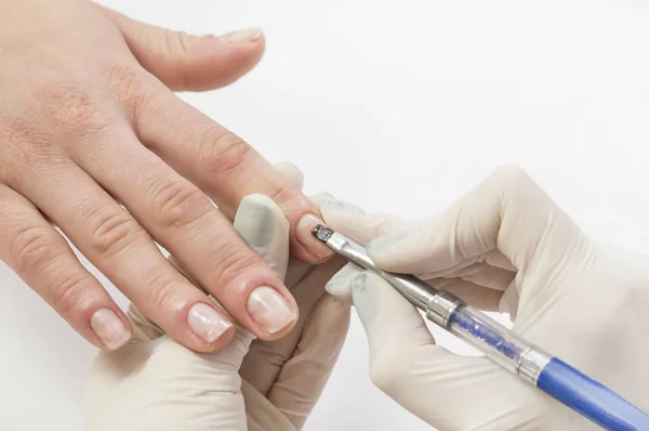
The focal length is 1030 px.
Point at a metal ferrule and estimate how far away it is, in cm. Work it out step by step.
Pixel: (400, 282)
Endpoints: (329, 237), (451, 313)
Size in the image = √((451 − 329)² + (313 − 237)²) = 144 px
Actual size ≈ 4.1 cm
Distance from the camera = focal length × actual size / size in the image = 1030 × 4.1 / 144 = 29.3 cm
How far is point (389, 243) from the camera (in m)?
0.304
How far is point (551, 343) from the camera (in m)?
0.283
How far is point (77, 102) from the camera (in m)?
0.350
